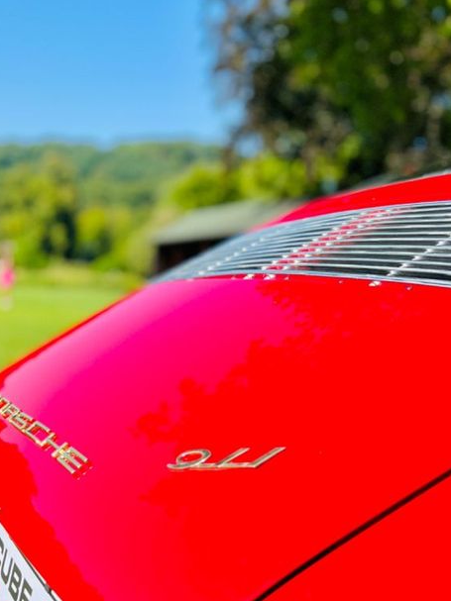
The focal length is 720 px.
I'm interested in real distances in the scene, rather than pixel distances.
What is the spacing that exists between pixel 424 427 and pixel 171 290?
1.03m

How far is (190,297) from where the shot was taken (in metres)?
1.78

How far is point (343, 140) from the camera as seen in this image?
2628 centimetres

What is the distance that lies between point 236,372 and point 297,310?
9.0 inches

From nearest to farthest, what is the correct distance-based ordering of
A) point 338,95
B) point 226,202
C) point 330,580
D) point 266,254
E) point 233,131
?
point 330,580 < point 266,254 < point 338,95 < point 233,131 < point 226,202

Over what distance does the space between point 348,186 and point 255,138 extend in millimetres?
6833

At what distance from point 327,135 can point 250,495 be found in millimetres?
25741

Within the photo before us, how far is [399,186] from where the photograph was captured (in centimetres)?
207

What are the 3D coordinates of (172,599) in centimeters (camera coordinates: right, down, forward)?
(-7, 38, 89)

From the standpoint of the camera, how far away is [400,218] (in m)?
1.77

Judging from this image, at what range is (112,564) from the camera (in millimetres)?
991

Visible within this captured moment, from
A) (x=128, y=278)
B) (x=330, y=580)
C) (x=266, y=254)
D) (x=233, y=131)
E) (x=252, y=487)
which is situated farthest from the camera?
(x=128, y=278)

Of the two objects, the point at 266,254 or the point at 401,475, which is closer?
the point at 401,475

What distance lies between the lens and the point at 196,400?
50.1 inches

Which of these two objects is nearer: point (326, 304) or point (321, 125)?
point (326, 304)

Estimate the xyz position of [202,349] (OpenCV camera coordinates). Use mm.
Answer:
(-47, 99, 1466)

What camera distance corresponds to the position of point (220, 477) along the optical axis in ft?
3.45

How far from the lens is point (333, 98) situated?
46.5 feet

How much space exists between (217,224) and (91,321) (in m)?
37.6

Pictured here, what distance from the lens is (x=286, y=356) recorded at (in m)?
1.31

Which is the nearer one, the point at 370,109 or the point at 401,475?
the point at 401,475

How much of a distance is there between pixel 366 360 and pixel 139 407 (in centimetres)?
42

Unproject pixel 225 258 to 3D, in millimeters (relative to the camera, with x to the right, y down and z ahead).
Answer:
(-1, -118, 2094)
